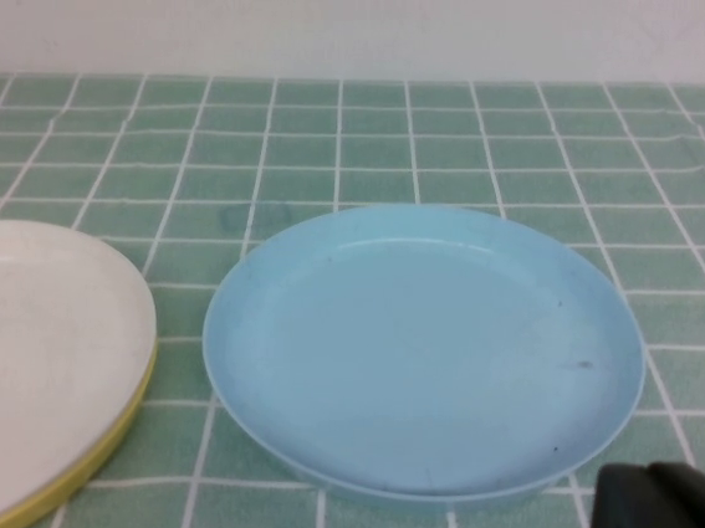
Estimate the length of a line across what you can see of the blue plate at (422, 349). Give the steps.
True size ≈ 18.7 cm
Opposite edges: (202, 333), (644, 374)
Size in pixels = √((644 - 202)² + (374 - 333)²) = 444 px
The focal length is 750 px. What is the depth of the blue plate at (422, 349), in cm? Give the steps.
Distance from the camera = focal length × true size / size in pixels = 750 × 18.7 / 444 = 31.6 cm
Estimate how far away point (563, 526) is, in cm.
27.7
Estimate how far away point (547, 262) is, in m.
0.377
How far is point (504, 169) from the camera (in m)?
0.456
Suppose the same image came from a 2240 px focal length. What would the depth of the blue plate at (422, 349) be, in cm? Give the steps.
Distance from the camera = focal length × true size / size in pixels = 2240 × 18.7 / 444 = 94.3 cm
